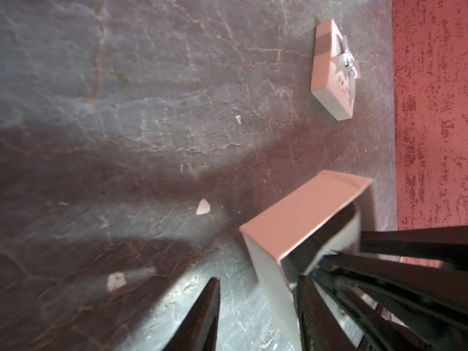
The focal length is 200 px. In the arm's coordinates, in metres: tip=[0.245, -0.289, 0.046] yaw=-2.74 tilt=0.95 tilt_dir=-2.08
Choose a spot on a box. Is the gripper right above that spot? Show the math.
Box: at (335, 196)
Going straight down, the gripper lands at: (215, 265)
Error right in the picture: about 0.036 m
Error up in the picture: about 0.039 m
Picture right, in the arm's axes = (cos(yaw), sin(yaw)) = (cos(-2.74), sin(-2.74)) = (-0.920, -0.391)
Picture up, in the arm's axes = (-sin(yaw), cos(yaw)) = (0.391, -0.920)
Move = error right * picture right + error up * picture up = 0.036 * (-0.920, -0.391) + 0.039 * (0.391, -0.920) = (-0.018, -0.050) m
Target = tip + move = (0.245, -0.289) + (-0.018, -0.050) = (0.227, -0.339) m
Distance to move = sqrt((-0.018)^2 + (-0.050)^2) = 0.053 m
Lined up (within 0.02 m)? 0.053 >= 0.02, so no
